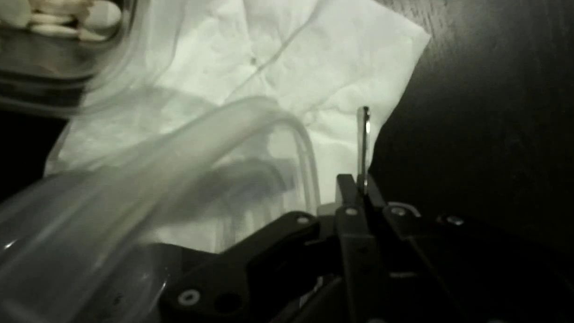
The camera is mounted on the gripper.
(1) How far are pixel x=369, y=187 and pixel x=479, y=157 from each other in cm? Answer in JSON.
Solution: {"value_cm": 14.1}
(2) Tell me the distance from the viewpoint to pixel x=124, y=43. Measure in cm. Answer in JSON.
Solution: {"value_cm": 15.9}
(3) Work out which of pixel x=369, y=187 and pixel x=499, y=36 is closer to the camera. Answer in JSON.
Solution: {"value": "pixel x=369, y=187"}
